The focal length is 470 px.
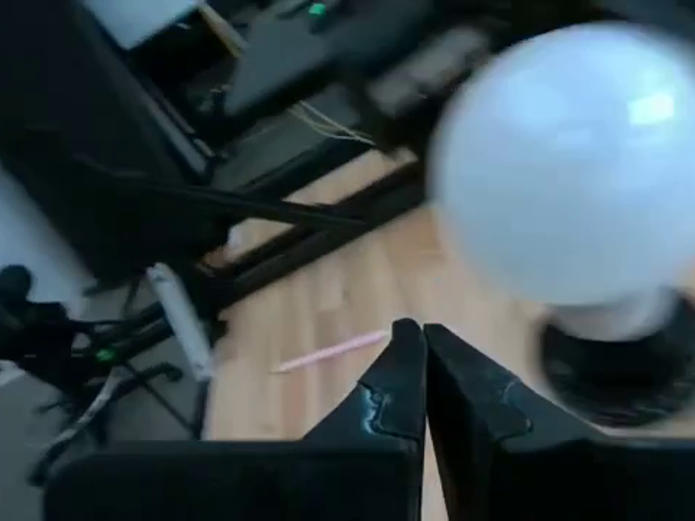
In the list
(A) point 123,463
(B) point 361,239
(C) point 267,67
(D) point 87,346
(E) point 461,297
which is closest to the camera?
(A) point 123,463

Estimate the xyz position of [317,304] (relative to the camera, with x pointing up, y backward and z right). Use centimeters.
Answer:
(-4.9, -52.0, -3.1)

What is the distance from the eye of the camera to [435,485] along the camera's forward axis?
333 mm

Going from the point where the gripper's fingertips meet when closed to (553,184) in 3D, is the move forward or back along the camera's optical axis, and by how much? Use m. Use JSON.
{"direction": "back", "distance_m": 0.021}

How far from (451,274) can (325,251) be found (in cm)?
17.3

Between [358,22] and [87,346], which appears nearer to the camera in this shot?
[358,22]

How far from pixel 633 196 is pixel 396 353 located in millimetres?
53

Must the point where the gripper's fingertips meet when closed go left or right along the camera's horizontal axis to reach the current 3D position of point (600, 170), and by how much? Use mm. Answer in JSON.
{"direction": "right", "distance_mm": 29}

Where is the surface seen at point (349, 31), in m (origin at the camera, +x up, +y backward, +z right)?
(0.070, -0.143, 0.001)

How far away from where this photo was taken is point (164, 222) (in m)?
0.543

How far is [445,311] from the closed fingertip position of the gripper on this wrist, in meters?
0.328

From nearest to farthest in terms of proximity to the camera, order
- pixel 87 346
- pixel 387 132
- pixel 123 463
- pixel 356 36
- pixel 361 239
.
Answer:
pixel 123 463
pixel 356 36
pixel 387 132
pixel 361 239
pixel 87 346

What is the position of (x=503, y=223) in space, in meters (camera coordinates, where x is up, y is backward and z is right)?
(0.008, -0.095, 0.032)

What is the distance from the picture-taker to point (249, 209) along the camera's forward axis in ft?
1.754

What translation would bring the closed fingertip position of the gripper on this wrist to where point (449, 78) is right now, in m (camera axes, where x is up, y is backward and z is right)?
(0.081, -0.050, 0.017)

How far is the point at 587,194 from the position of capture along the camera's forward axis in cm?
8.6

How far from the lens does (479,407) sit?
65 millimetres

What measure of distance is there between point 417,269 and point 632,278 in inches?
15.10

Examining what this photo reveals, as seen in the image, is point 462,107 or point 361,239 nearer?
point 462,107

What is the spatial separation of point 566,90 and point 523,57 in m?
0.012

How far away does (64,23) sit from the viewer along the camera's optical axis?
4.814 ft

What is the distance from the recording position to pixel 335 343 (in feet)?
1.538

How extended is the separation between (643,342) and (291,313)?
0.432 meters

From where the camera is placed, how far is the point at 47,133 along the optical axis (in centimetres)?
46.7

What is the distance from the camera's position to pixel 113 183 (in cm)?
50.1

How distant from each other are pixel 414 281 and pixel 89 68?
152.1 cm

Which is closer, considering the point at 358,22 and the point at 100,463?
the point at 100,463
